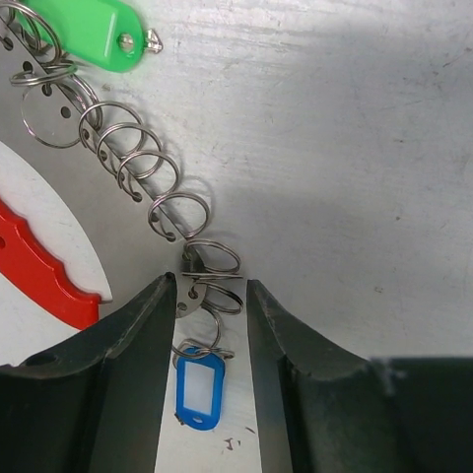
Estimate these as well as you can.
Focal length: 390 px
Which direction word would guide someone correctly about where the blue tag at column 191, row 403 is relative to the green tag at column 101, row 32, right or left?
Right

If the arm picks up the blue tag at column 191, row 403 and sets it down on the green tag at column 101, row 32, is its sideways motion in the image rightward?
No

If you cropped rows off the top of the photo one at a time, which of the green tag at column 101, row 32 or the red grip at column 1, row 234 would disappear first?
The green tag

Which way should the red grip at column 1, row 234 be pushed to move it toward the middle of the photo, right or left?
Right

